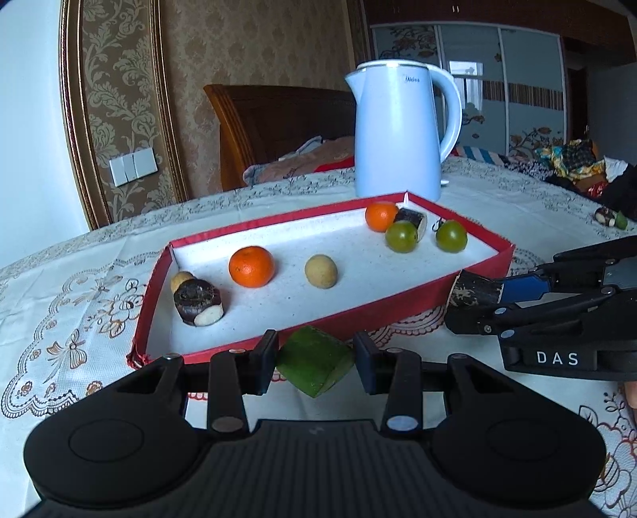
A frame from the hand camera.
The estimated depth of pixel 219,137 from the camera is 119.3 cm.
Pixel 228,98 lies at roughly 109.2 cm from the camera.
When pixel 215,137 and pixel 341,74 are compared by camera distance, the farther is pixel 341,74.
The camera sees pixel 209,171 at a depth of 117.6 cm.
The photo places pixel 440,44 at a depth of 249.9 cm.
